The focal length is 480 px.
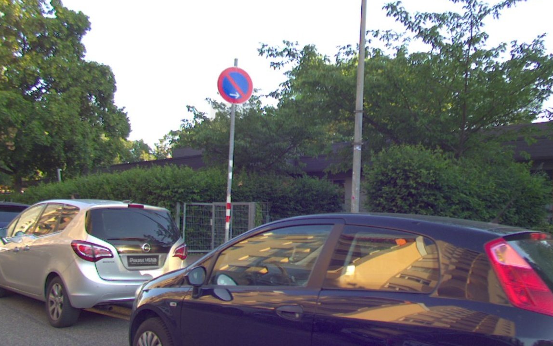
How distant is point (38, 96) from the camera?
93.6 ft

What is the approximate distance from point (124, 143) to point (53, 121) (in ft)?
26.6

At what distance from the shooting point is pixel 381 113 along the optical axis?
36.5ft

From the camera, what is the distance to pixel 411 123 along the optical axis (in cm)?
1200

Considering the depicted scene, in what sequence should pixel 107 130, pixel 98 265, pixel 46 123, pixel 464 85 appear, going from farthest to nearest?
pixel 107 130
pixel 46 123
pixel 464 85
pixel 98 265

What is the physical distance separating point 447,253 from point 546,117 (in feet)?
29.2

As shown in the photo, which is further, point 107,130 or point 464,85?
point 107,130

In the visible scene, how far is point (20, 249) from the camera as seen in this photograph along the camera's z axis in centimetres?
681

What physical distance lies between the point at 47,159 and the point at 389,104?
1949 centimetres

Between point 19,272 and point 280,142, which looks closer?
point 19,272

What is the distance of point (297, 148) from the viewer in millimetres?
17388

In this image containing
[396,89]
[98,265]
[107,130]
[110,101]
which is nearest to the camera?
[98,265]

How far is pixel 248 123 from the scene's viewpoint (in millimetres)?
7645

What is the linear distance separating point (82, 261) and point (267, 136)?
10641mm

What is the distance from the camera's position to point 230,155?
18986 mm

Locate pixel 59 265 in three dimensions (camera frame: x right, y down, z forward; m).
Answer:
(-2.62, 1.08, 5.90)

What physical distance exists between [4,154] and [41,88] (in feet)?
18.2

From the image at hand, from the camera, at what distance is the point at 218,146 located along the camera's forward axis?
16.5 metres

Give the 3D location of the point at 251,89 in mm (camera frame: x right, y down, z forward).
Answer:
(-383, -1284, 7715)

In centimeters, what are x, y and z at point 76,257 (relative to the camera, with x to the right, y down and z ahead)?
(-238, 98, 580)

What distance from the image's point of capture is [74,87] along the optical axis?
83.2 feet

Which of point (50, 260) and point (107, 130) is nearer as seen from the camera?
point (50, 260)

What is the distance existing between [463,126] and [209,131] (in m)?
8.30
